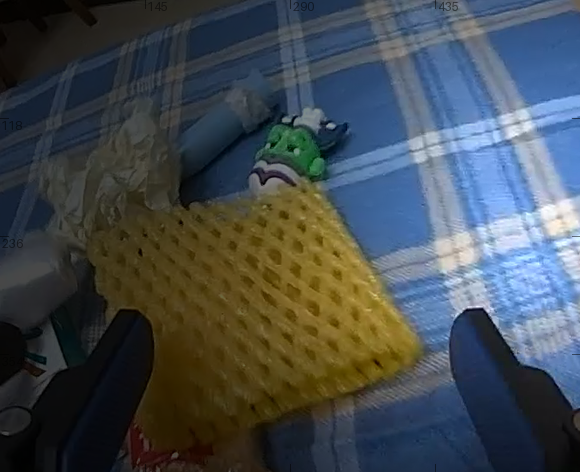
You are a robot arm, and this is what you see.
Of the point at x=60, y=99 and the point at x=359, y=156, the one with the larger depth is the point at x=60, y=99.
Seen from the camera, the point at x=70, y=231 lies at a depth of 18.0 centimeters.
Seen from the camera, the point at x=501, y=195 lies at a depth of 17.1 centimeters.
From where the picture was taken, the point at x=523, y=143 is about 18.0 centimeters away.
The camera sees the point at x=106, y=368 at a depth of 9.4 centimeters.
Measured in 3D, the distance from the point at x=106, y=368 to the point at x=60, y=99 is 26.0 centimeters.
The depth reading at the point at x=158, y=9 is 158.0 centimeters.
